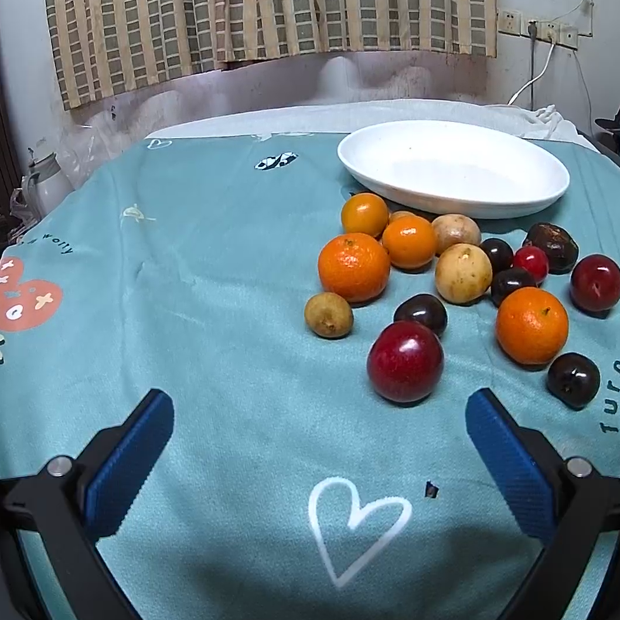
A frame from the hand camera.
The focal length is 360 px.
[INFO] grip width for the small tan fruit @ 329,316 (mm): 27
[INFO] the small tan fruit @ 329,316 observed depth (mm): 201
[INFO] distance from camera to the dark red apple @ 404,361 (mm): 159
